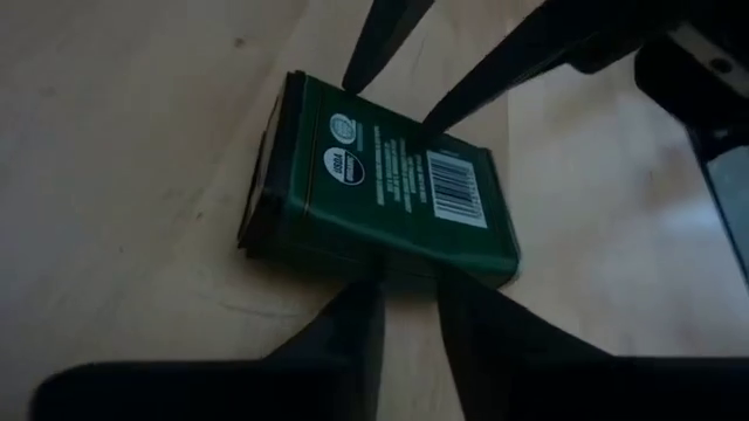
Relative to the gripper, how far over to the left or right is the green tin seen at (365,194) (mm)?

Left 13 millimetres.

How much reach is still needed along the approach axis to get level with the green tin (mm)?

Approximately 5 millimetres.

To aim straight at the green tin, how far up or down in the gripper's own frame should the gripper travel (mm)?

Up 24 millimetres.

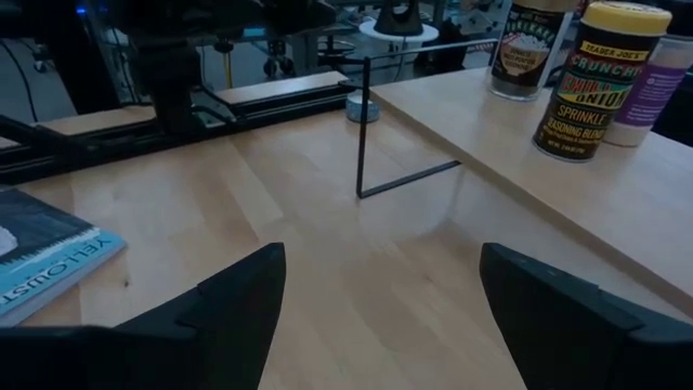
Relative to the gripper, how far over to the left or right is the lid seen at (626,17) (mm)?

Right 165 millimetres.

How much reach is still needed along the approach axis to get level with the lid seen at (626,17) (mm)?

Approximately 150 millimetres.

To aim straight at the lid seen at (626,17), how far up or down in the gripper's own frame should the gripper travel (mm)?

Up 84 millimetres.

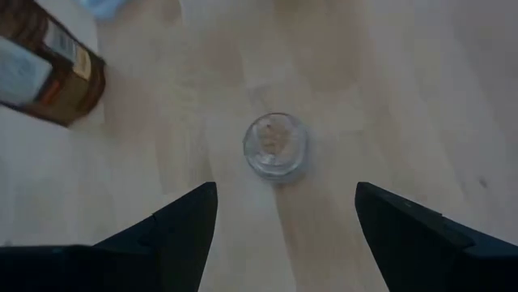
Relative to the gripper, how far over to the left or right is the bottle seen at (53,81) (mm)?

Left 166 millimetres.

How much reach is still needed along the approach axis to get level with the bottle seen at (53,81) (mm)?

Approximately 102 millimetres.

To aim straight at the bottle seen at (53,81), how far up or down in the gripper's own frame should the gripper travel (mm)?

Up 33 millimetres.

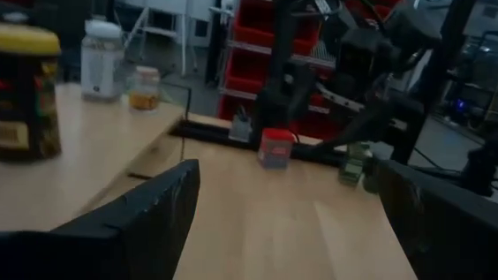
Relative to the gripper, how far over to the left or right is the white jar seen at (101,42) (mm)?

Left 230 millimetres.

How much reach is still needed along the approach axis to get level with the white jar seen at (101,42) (mm)?

Approximately 298 millimetres.

To aim straight at the white jar seen at (101,42), how far up or down in the gripper's own frame should the gripper travel (mm)?

Up 27 millimetres.

